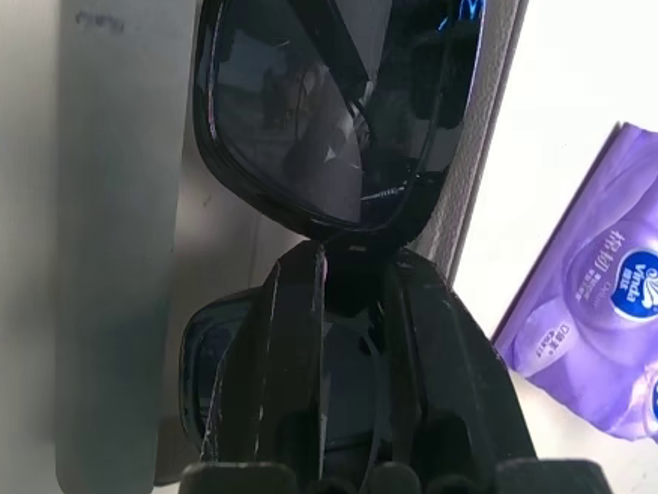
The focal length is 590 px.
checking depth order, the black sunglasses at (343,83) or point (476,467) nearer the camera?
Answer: It's point (476,467).
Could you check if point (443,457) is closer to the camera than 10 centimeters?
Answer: yes
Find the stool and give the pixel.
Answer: This photo doesn't show any stool.
